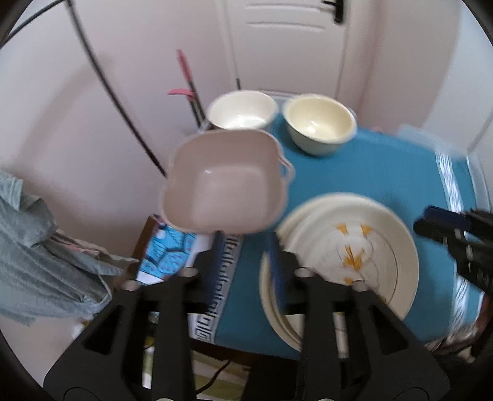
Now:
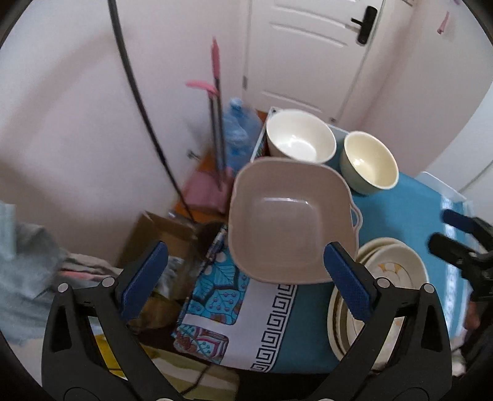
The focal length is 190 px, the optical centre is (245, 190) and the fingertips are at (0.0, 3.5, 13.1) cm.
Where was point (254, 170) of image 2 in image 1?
[189, 144]
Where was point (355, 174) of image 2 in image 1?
[298, 134]
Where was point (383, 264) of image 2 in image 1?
[343, 226]
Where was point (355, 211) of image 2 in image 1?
[286, 164]
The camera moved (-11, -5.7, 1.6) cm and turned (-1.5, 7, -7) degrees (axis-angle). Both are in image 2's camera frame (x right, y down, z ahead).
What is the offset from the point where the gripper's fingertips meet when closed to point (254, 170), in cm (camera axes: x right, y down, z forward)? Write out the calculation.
Same point in image 1: (189, 144)
Lens distortion: small
Without the rotation = (189, 144) rotated by (1.5, -7, 7) degrees = (169, 128)
Shift in x = 169 − 254 = -85 px
Pixels from centre = 169 − 245 = -76 px
Depth = (focal length × move right − pixels from centre × move ahead) ÷ shift = (190 × (-11) − (-76) × 1.6) ÷ (-85) = (-2090 − (-121.6)) ÷ (-85) = -1968.4 ÷ (-85) = 23.2 cm
Right of the camera = (x − centre x) × depth ÷ focal length = (254 − 245) × 23.2 ÷ 190 = 1.1 cm
Down from the camera = (y − centre y) × depth ÷ focal length = (170 − 190) × 23.2 ÷ 190 = -2.4 cm
From the fingertips = (right, down, depth) − fingertips = (1.1, -2.4, 23.2) − (0.0, 3.5, 13.1) = (1.1, -5.9, 10.1) cm
Would closing now pinch that exact spot? no
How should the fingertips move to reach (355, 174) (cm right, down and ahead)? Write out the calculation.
Same point in image 1: (298, 134)
Lens distortion: too large to triangulate
Depth by eye ≈ 24.8 cm
Right of the camera ≈ 16.3 cm
Down from the camera ≈ -2.3 cm
From the fingertips = (right, down, depth) − fingertips = (16.3, -2.3, 24.8) − (0.0, 3.5, 13.1) = (16.3, -5.8, 11.7) cm
Would closing now pinch that exact spot? no
